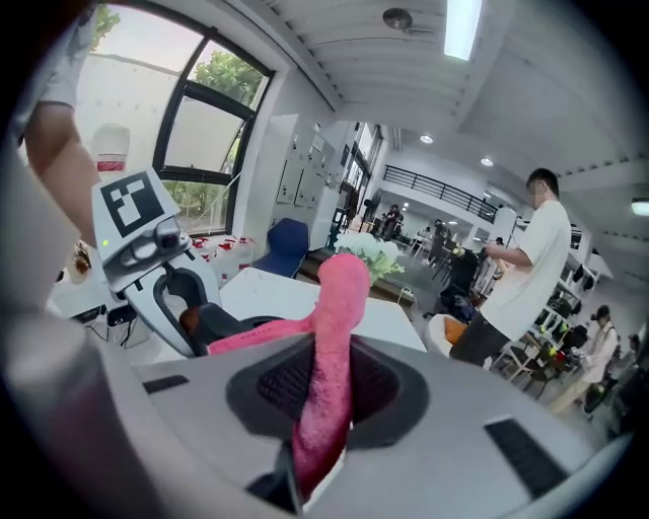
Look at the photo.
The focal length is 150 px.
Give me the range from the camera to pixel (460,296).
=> In camera coordinates, pixel (460,296) has a depth of 1.57 m.
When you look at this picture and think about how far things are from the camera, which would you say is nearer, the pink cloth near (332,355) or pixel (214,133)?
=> In this photo, of the pink cloth near (332,355) and pixel (214,133), the one closer to the camera is the pink cloth near (332,355).
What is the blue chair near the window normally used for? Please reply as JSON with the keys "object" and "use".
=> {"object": "blue chair", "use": "sitting on"}
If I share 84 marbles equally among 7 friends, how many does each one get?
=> Each friend gets 12 marbles.
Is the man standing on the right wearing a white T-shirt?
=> Yes, he is.
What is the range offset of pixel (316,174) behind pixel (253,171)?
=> Measured from the camera, pixel (316,174) sits behind pixel (253,171) by 0.34 m.
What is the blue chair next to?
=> The blue chair is next to the white table.
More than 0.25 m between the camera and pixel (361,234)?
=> yes
